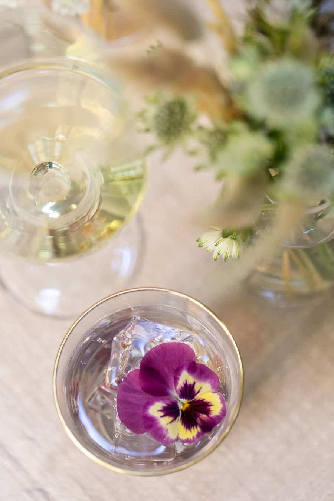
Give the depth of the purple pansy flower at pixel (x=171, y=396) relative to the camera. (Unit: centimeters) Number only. 32.2
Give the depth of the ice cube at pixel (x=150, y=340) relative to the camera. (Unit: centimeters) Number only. 35.5
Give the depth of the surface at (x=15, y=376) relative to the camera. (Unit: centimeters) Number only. 36.9
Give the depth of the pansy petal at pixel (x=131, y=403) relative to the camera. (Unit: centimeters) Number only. 32.2
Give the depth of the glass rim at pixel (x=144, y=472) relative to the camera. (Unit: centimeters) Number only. 30.8
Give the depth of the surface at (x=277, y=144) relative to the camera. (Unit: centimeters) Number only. 25.2
